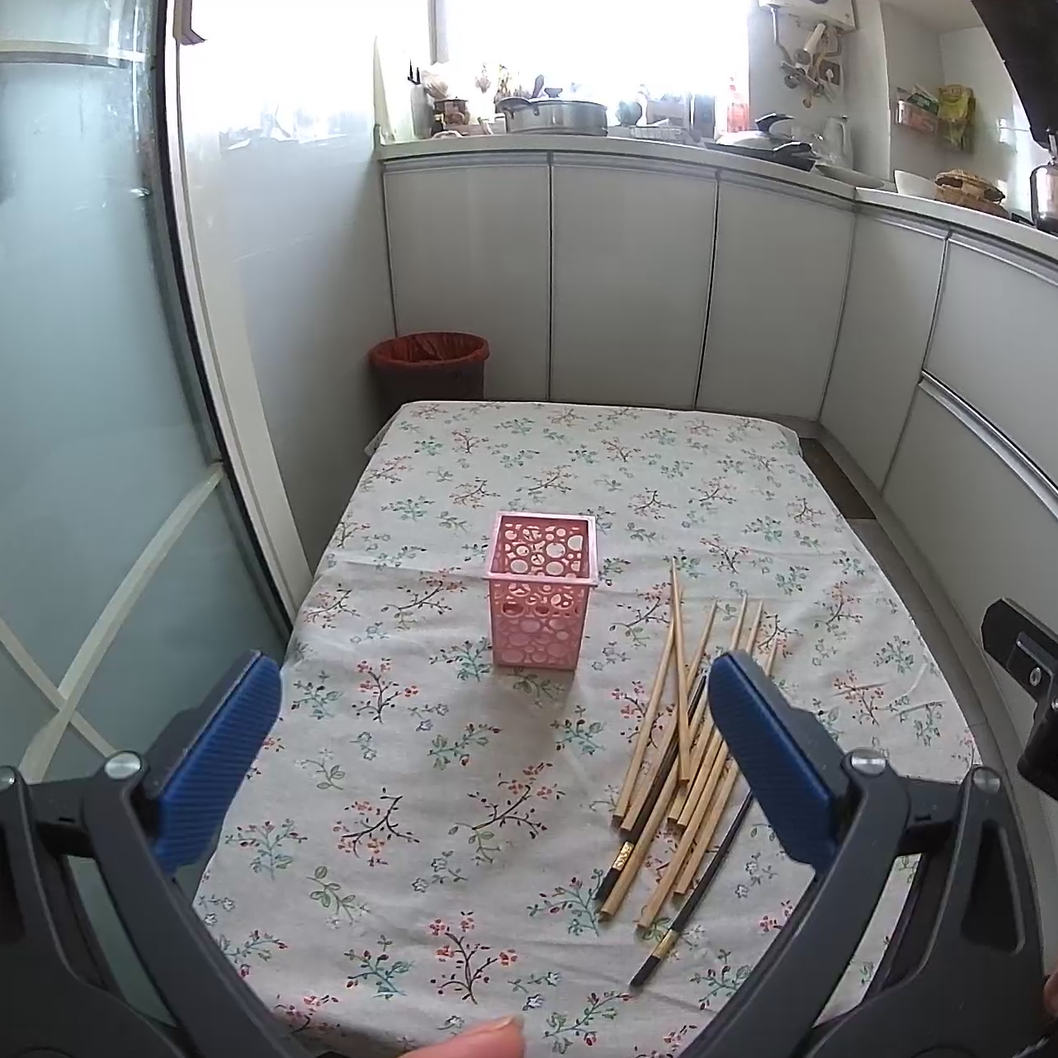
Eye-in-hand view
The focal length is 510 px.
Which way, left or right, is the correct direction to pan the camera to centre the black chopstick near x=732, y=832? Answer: right
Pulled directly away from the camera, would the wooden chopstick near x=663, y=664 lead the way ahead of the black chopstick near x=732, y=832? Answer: yes
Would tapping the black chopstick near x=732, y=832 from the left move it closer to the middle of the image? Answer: no
